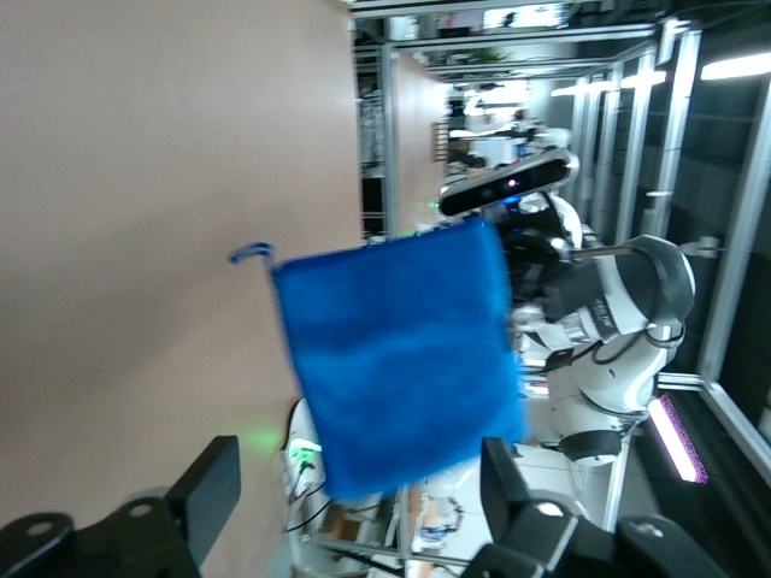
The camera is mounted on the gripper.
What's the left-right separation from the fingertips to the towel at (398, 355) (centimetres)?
right by 1.5 cm

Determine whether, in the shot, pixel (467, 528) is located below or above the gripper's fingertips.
below

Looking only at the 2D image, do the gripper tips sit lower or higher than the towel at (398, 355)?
lower

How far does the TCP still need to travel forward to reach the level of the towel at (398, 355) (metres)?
around 0.084 m

